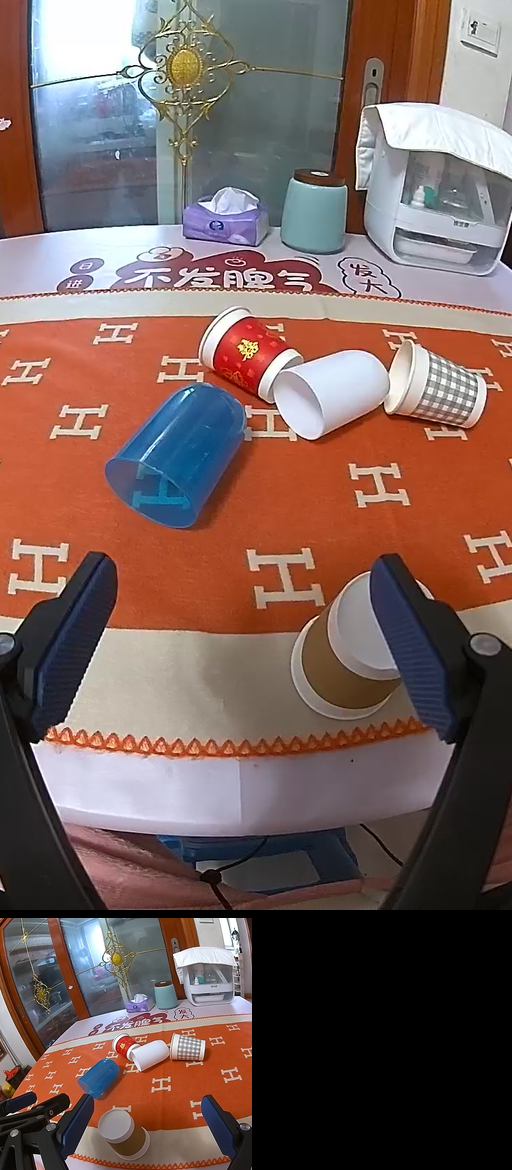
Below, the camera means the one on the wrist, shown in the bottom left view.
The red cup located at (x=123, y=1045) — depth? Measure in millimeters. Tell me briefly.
Roughly 426 mm from the viewpoint.
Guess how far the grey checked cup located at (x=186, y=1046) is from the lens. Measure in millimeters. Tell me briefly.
357 mm from the camera.
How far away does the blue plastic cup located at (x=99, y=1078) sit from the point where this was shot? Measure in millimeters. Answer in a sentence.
It's about 344 mm away.
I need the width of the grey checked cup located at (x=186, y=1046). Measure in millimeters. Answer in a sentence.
I'd estimate 62 mm.
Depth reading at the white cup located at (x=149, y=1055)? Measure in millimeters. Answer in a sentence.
The camera is 377 mm from the white cup located at (x=149, y=1055).
